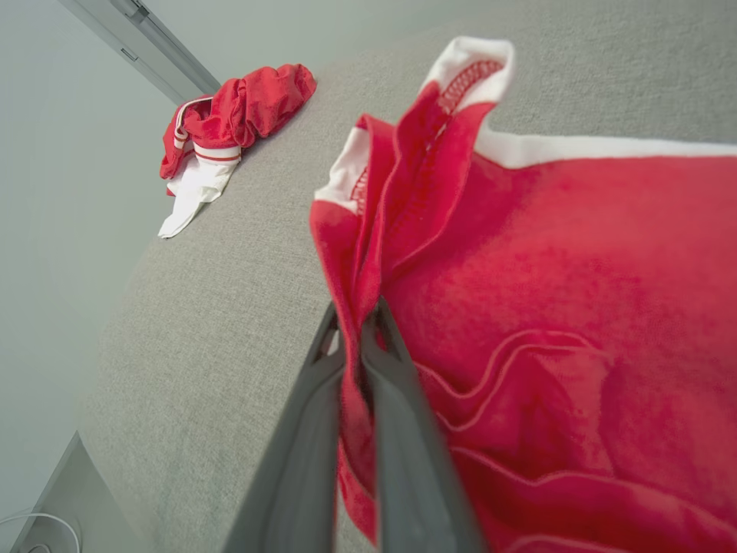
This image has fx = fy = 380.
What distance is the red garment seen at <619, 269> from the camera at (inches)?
5.4 inches, roughly.
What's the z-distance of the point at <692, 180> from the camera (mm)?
It's about 147 millimeters away.
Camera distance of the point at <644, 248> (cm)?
13.8 centimeters from the camera.
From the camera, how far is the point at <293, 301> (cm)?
That's 24.5 centimeters.
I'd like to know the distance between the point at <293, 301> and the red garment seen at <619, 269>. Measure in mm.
That's roughly 174 millimeters.
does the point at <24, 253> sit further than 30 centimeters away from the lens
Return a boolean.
true
